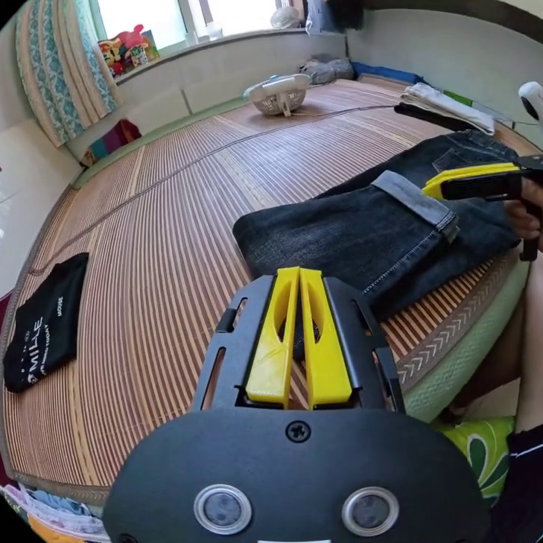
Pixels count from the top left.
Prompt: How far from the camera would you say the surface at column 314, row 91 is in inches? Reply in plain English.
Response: The depth is 48.5 inches.

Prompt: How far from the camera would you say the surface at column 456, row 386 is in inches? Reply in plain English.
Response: The depth is 9.0 inches.

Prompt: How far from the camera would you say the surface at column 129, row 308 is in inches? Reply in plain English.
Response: The depth is 15.3 inches.

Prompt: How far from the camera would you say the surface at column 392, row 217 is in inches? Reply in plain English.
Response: The depth is 13.8 inches.

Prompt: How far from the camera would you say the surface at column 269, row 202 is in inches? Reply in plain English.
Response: The depth is 18.3 inches.

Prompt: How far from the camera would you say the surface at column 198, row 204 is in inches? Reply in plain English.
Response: The depth is 20.8 inches.

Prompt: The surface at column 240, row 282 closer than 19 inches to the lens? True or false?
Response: true

